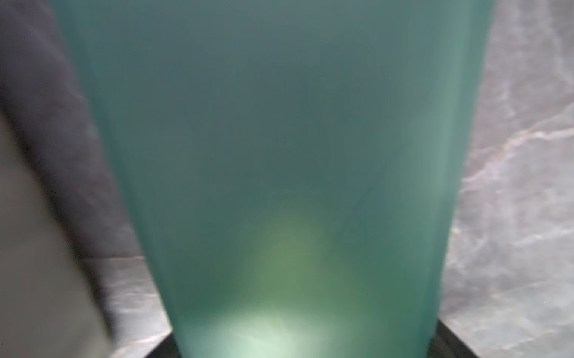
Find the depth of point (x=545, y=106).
About 2.3 inches.
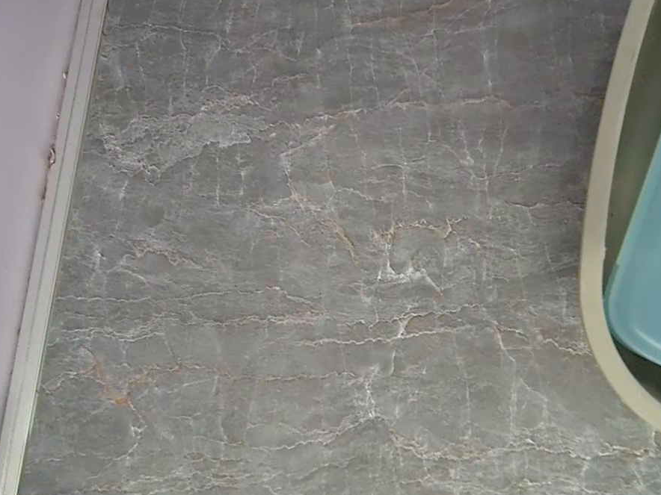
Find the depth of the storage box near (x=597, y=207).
About 7.5 inches.
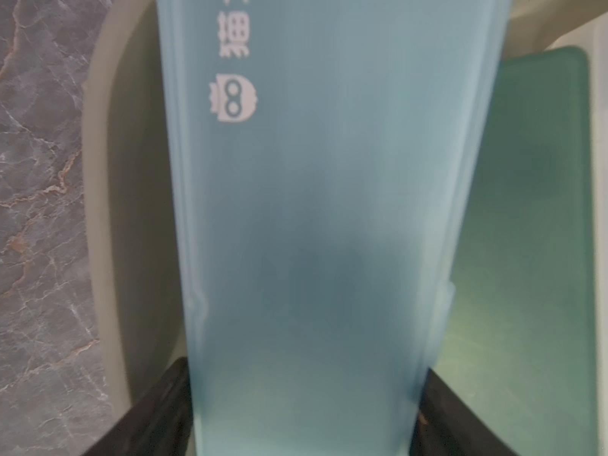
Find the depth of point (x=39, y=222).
About 5.7 inches.
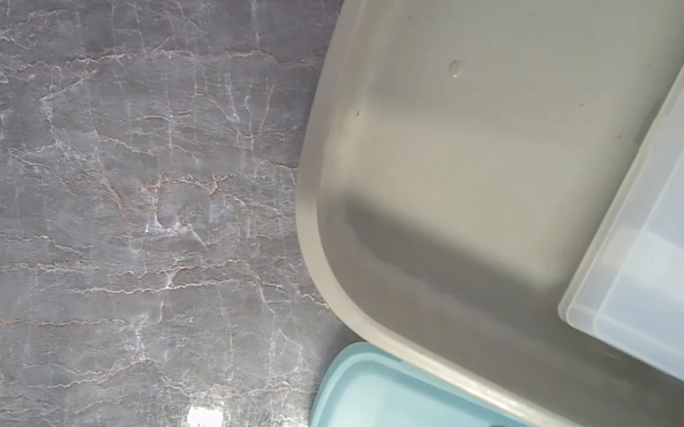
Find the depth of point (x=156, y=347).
About 8.4 inches.
